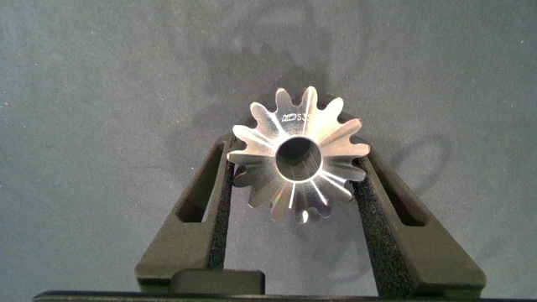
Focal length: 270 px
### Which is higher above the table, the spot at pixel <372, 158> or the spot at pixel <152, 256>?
The spot at pixel <152, 256> is higher.

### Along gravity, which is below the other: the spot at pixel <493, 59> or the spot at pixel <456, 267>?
The spot at pixel <493, 59> is lower.

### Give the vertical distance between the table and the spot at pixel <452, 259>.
It's 8.9cm up.

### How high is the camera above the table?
It's 14.2cm up.

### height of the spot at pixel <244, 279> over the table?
It's 9.4cm up.

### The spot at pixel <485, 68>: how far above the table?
Its height is 0.0cm.

